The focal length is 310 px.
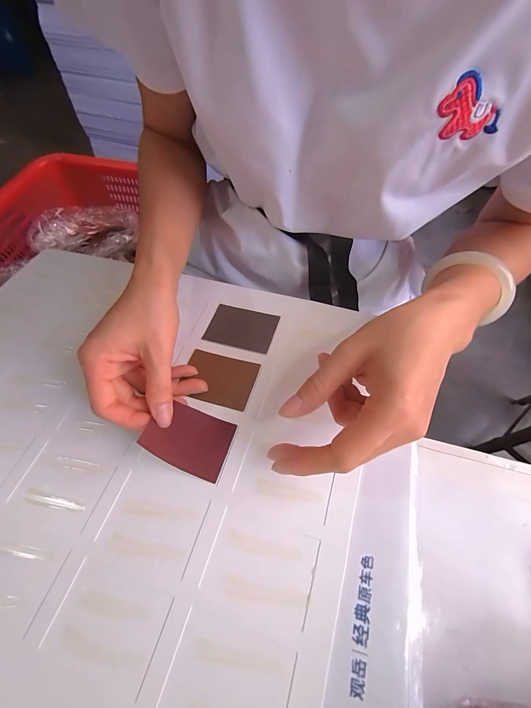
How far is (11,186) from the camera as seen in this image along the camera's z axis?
604mm

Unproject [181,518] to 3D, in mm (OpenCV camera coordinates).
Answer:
(-61, 119, 222)

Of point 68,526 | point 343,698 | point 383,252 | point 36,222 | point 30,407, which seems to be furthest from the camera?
point 36,222

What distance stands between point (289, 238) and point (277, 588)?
0.987 feet

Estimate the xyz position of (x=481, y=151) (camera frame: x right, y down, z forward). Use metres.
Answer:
(0.137, -0.128, 0.194)

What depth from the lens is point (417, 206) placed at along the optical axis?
0.796ft

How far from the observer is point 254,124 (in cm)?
21.0

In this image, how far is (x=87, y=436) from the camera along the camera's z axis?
258mm

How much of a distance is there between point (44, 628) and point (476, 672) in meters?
0.278

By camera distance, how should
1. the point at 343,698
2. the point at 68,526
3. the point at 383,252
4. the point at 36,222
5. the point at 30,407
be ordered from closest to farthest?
1. the point at 343,698
2. the point at 68,526
3. the point at 30,407
4. the point at 383,252
5. the point at 36,222

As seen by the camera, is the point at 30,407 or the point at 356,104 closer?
the point at 356,104

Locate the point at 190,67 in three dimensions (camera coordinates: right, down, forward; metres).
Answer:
(-0.048, -0.185, 0.197)

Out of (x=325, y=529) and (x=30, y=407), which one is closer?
(x=325, y=529)

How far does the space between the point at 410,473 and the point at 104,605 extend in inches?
9.17

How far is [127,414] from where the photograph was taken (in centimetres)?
23.4

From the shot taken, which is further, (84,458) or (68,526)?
(84,458)

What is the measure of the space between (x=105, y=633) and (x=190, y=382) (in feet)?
0.566

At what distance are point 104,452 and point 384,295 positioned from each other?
32.7 cm

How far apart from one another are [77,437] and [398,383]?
25.6cm

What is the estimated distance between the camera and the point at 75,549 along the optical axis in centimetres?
21.6

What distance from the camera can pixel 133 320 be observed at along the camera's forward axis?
0.737ft

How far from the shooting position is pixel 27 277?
0.360 meters

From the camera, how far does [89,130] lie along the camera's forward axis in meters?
1.109
